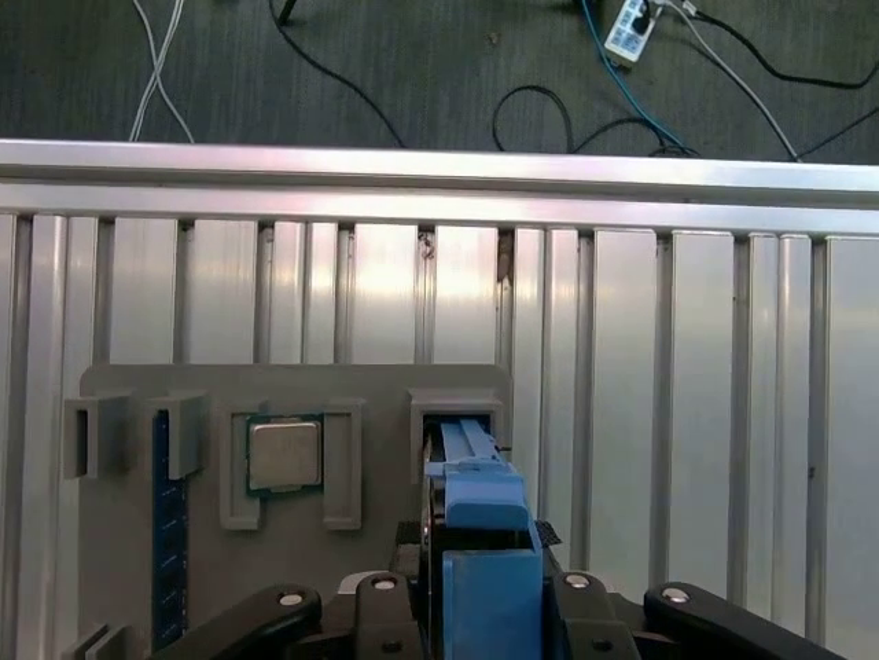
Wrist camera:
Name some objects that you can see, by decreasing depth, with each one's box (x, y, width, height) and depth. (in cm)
black cable: [648, 144, 52, 14], 113.4 cm
white cable: [129, 0, 66, 143], 112.2 cm
white power strip: [604, 0, 59, 67], 111.2 cm
silver CPU chip: [249, 419, 72, 73], 25.1 cm

